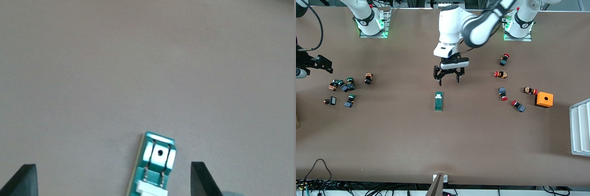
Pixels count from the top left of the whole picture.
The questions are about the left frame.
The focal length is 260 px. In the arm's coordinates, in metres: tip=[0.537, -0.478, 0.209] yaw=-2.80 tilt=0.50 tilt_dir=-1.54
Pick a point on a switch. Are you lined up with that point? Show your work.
Switch: pixel (150, 178)
Spot straight below the gripper: (100, 172)
Gap right in the picture ≈ 0.061 m
Gap up in the picture ≈ -0.009 m
Picture right, in the arm's axes = (cos(yaw), sin(yaw)) = (cos(-2.80), sin(-2.80)) = (-0.942, -0.335)
Picture up, in the arm's axes = (-sin(yaw), cos(yaw)) = (0.335, -0.942)
Move = gap right × picture right + gap up × picture up = 0.061 × (-0.942, -0.335) + (-0.009) × (0.335, -0.942) = (-0.060, -0.012) m
New position = tip + move = (0.537, -0.478) + (-0.060, -0.012) = (0.477, -0.490) m
Distance to move = √((-0.060)² + (-0.012)²) = 0.061 m
Lined up (within 0.02 m)? 0.061 ≥ 0.02, so no
